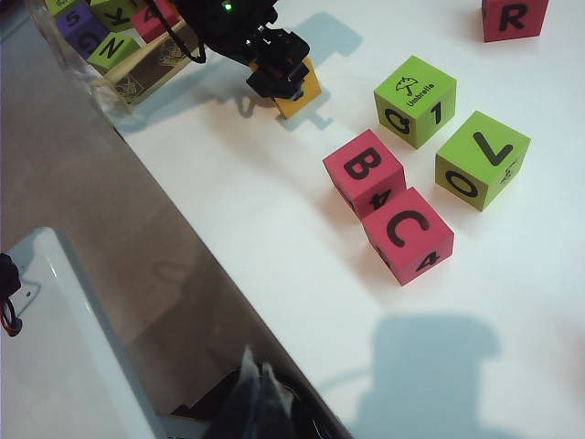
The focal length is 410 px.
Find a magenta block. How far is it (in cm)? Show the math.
Position in the image: (409, 235)
Edges: (387, 204), (433, 266)
Apparent size = √((433 - 387)² + (266 - 204)²) = 77 px
Real size ≈ 6.5 cm
Distance = focal length × real size / apparent size = 410 × 6.5 / 77 = 34.6 cm
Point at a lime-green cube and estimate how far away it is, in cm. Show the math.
Position in the image: (415, 100)
Edges: (392, 75), (442, 126)
Apparent size = √((442 - 392)² + (126 - 75)²) = 71 px
Real size ≈ 6.8 cm
Distance = focal length × real size / apparent size = 410 × 6.8 / 71 = 39.3 cm
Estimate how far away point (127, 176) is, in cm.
159.6
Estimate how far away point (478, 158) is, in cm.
32.6
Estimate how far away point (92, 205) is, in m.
1.588
